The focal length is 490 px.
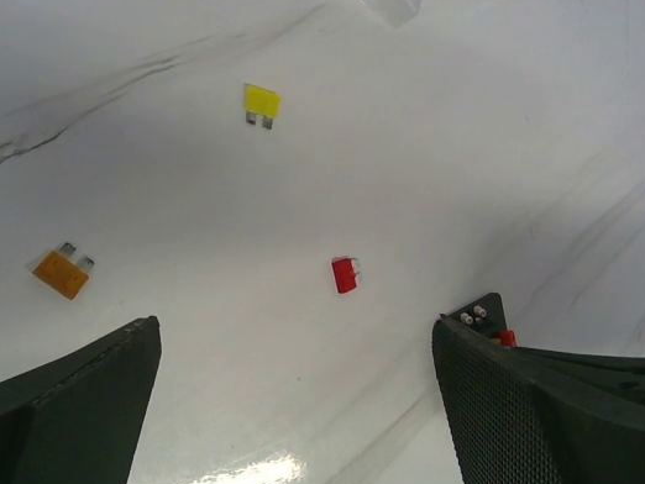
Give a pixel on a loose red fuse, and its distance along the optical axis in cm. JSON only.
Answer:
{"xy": [345, 274], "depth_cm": 28.0}

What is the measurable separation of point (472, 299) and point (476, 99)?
14.6 centimetres

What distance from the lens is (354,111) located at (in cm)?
29.4

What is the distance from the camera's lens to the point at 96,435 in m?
0.106

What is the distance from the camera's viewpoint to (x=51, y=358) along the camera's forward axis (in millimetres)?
191

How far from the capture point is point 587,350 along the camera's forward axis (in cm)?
43.9

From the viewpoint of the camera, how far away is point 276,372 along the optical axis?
0.252 metres

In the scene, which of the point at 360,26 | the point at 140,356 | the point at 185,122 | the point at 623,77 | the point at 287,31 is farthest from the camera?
the point at 623,77

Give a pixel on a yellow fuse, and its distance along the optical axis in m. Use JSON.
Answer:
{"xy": [261, 103], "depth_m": 0.257}

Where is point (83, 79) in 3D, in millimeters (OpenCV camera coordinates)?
(-104, -70, 206)

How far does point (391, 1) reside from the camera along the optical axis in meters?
0.302

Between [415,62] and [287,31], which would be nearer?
[287,31]

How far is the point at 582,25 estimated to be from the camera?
46.5cm

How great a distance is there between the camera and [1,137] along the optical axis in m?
0.187

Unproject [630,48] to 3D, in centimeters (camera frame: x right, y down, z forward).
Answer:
(31.6, -19.8, 52.0)

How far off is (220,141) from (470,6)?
0.774 ft

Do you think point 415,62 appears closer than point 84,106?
No

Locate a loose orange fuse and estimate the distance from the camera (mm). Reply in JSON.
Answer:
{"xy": [62, 272], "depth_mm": 195}

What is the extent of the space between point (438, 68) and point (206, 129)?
0.182 meters

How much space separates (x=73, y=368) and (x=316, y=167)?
19.5 centimetres
